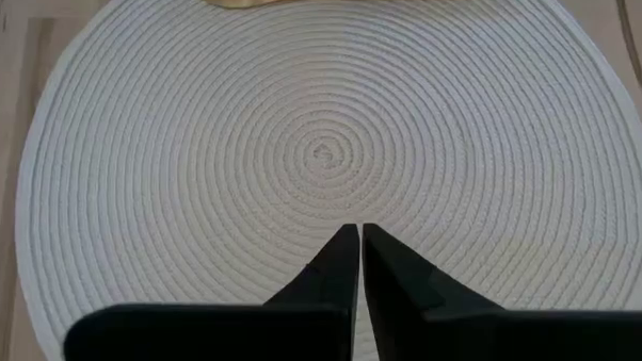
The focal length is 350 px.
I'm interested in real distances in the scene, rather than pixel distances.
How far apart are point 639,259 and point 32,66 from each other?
37.8cm

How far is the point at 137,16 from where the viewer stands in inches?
8.98

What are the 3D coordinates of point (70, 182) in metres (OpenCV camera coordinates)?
(-0.148, 0.001, 0.206)

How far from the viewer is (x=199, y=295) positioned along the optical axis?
0.188m

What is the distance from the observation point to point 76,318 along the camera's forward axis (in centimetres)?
18.9

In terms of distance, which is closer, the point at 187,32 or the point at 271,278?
the point at 271,278

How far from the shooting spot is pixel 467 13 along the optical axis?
0.715 feet

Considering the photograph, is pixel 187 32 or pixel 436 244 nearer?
pixel 436 244

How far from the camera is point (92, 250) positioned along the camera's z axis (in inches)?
7.74

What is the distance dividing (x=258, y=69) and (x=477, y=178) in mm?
146

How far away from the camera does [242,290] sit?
188 millimetres

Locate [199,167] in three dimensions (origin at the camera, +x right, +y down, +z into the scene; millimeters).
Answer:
(-71, -7, 204)

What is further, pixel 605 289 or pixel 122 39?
pixel 122 39

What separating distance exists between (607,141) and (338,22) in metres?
0.176

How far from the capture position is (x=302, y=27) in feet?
0.726

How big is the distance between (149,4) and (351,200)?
0.186 meters

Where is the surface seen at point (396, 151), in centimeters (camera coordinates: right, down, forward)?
(4.4, -1.7, 20.0)

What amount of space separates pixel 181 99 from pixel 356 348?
0.176m

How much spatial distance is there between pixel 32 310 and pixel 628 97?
1.194 ft

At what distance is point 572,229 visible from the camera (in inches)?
7.30

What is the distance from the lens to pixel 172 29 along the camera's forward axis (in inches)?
8.85
